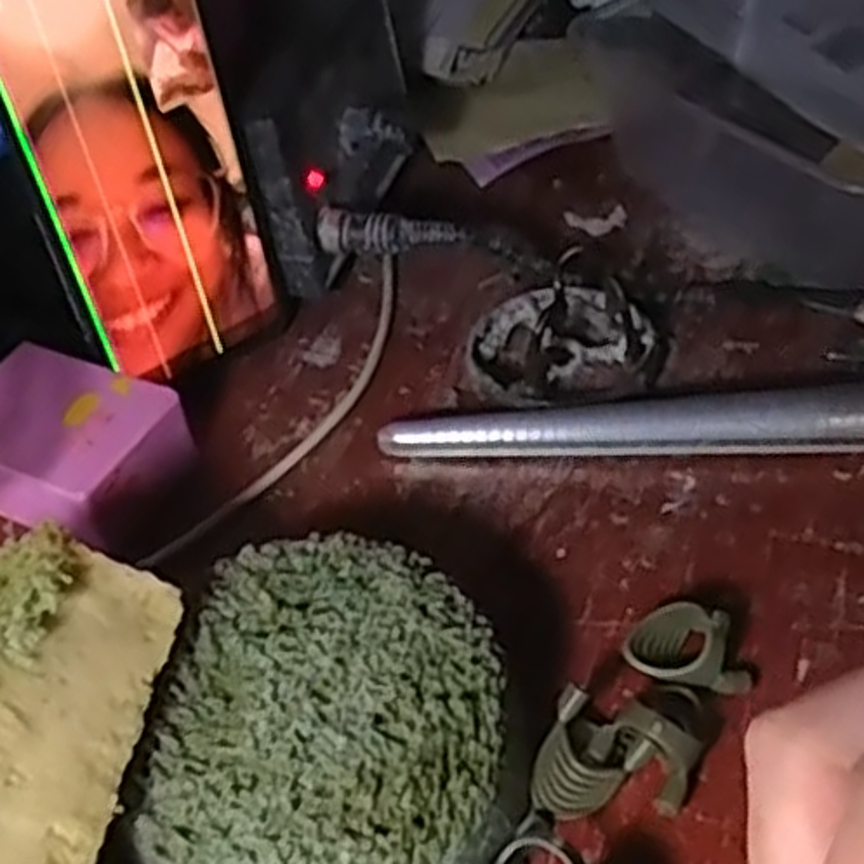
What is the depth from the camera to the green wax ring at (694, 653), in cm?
31.9
